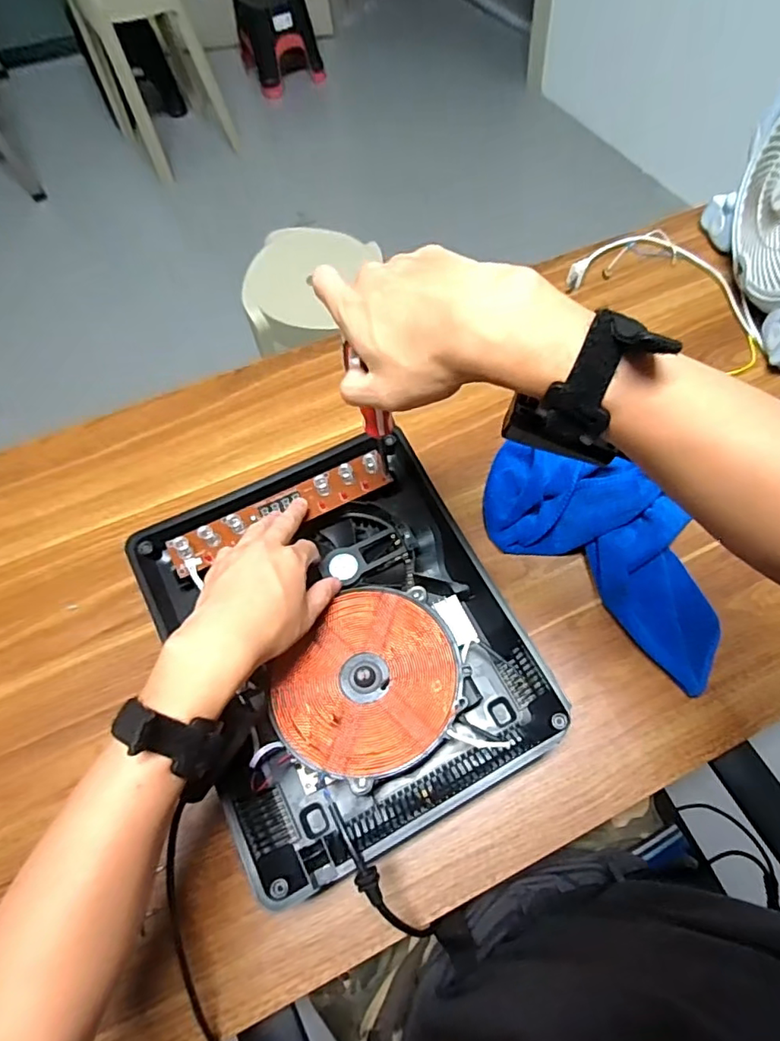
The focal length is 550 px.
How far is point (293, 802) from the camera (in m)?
0.464
